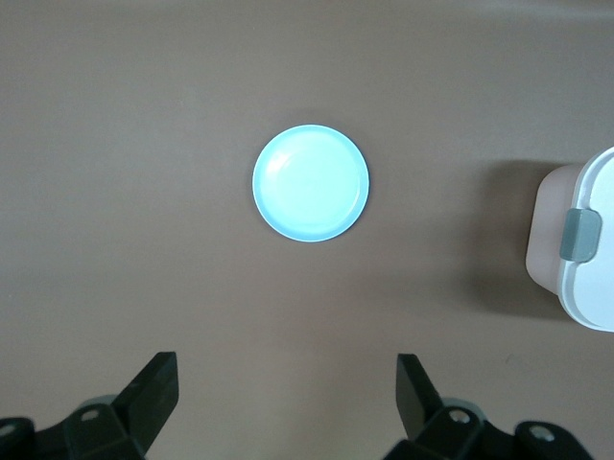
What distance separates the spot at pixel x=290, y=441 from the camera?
approx. 67.6 cm
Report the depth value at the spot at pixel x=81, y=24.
approx. 59.4 cm
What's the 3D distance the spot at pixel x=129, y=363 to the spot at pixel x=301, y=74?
approx. 58.8 cm
